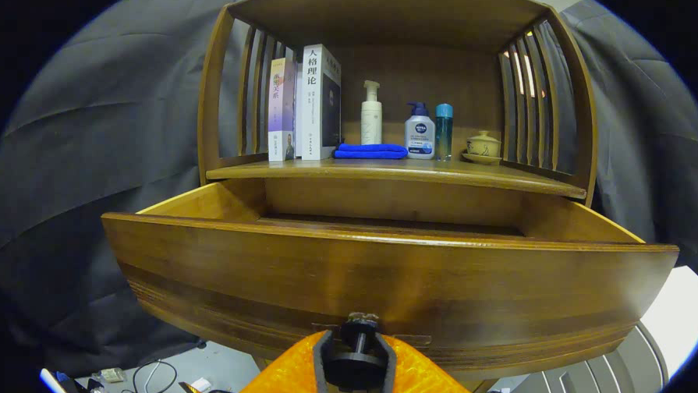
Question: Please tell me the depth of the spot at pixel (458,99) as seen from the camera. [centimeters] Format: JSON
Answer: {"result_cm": 56.1}

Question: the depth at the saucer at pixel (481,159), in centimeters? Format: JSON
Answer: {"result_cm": 48.5}

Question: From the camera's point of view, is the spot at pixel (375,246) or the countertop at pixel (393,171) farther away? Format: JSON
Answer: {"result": "countertop at pixel (393,171)"}

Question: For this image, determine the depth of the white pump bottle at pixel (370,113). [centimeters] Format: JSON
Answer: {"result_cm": 50.8}

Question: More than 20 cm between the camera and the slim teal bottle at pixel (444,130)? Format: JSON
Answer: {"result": true}

